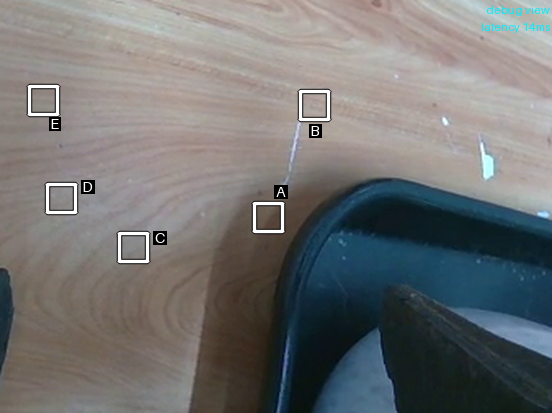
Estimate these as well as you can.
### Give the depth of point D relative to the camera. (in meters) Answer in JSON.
{"value_m": 0.15}

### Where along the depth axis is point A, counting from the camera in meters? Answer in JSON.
{"value_m": 0.19}

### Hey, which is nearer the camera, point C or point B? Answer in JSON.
{"value": "point C"}

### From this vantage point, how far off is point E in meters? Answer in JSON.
{"value_m": 0.15}

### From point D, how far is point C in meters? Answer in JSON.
{"value_m": 0.02}

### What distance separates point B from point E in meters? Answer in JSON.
{"value_m": 0.09}

